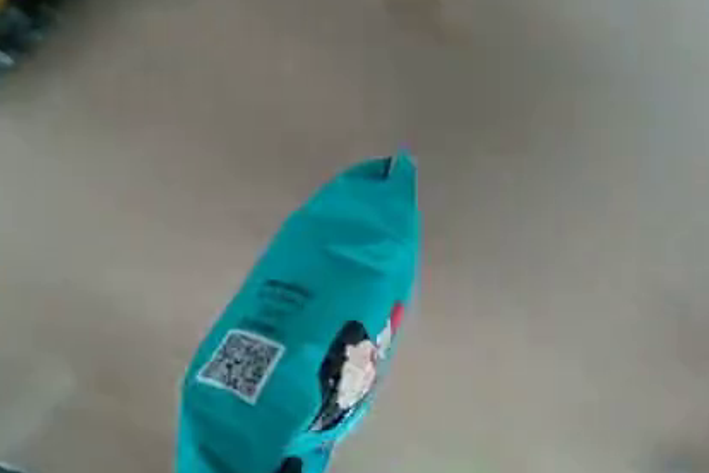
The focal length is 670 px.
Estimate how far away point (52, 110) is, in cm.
46.1
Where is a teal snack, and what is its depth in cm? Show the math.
Location: (283, 376)
Edge pixels: (205, 340), (353, 426)
Span in pixels = √((353 - 205)² + (426 - 340)²) = 171 px
Actual span ≈ 4.1 cm
Distance = focal length · actual span / span in pixels = 670 · 4.1 / 171 = 16.1 cm
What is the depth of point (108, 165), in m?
0.49
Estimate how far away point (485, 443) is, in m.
0.70
